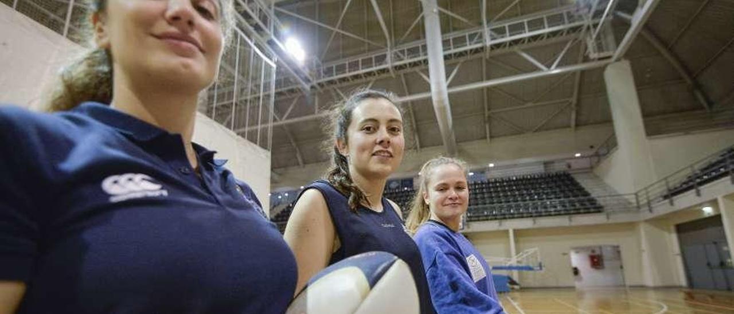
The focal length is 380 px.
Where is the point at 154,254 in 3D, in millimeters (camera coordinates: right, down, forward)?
(-283, 129, 500)

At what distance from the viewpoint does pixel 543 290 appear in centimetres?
1194

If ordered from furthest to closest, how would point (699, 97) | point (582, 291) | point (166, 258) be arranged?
point (699, 97) > point (582, 291) > point (166, 258)

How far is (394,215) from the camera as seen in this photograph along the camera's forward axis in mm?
1431

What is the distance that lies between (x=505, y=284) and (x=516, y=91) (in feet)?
24.1

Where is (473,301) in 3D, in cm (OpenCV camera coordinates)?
(44, 59, 154)

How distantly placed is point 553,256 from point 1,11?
1414 cm

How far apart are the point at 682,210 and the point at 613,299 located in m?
3.27

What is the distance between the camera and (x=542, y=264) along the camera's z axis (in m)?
12.6

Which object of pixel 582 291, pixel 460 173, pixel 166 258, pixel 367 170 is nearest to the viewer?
pixel 166 258

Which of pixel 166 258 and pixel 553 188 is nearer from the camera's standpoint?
pixel 166 258

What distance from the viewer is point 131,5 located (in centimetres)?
66

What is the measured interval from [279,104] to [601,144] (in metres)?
13.1

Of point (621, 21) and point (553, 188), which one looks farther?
point (553, 188)

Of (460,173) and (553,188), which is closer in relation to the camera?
(460,173)

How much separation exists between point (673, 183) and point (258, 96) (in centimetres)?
1306

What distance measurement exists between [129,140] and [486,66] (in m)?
14.1

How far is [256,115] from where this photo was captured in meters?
12.5

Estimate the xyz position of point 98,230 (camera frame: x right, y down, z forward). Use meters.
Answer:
(-0.34, 0.09, 0.48)

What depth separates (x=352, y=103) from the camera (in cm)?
151

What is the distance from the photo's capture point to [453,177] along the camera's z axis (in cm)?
205

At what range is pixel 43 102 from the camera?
0.74 metres

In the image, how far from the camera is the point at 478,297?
154cm
